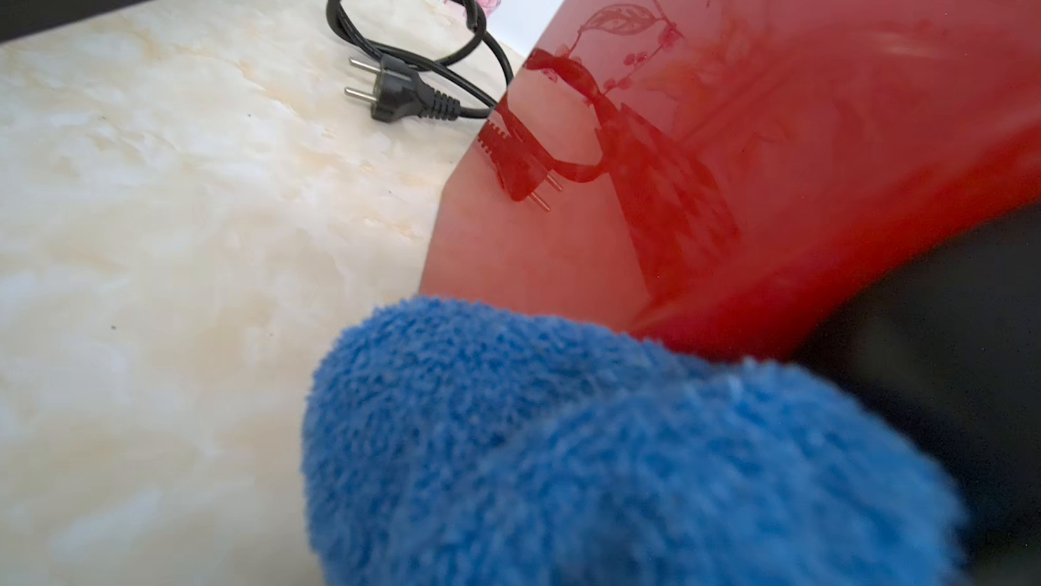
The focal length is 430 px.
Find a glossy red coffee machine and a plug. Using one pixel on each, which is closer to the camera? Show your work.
Glossy red coffee machine: at (826, 122), depth ≈ 6.6 cm
Plug: at (401, 95), depth ≈ 27.2 cm
Depths: 6.6 < 27.2
Closer: glossy red coffee machine
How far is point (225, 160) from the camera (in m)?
0.211
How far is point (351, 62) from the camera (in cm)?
30.2
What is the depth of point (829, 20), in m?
0.070
